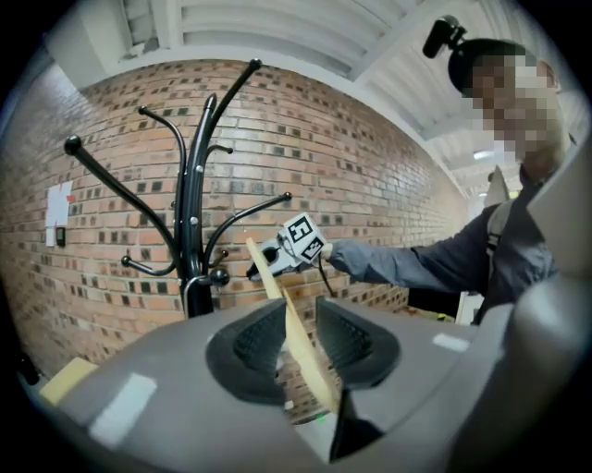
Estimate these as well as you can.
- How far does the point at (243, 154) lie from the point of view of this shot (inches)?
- 19 inches
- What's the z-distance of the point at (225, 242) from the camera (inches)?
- 18 inches
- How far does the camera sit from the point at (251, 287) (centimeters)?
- 49 centimeters
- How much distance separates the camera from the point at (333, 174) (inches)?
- 25 inches
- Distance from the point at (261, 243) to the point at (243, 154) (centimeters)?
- 36 centimeters
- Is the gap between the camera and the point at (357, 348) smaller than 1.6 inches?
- nope
